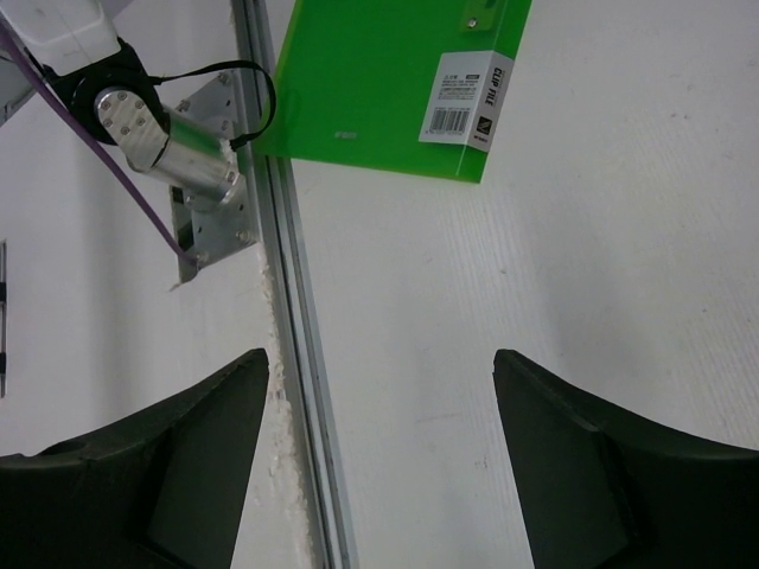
**How far must you still advance to be level with the green folder?**
31.0 centimeters.

**For the next grasp on the green folder, shift left or shift right?**
Left.

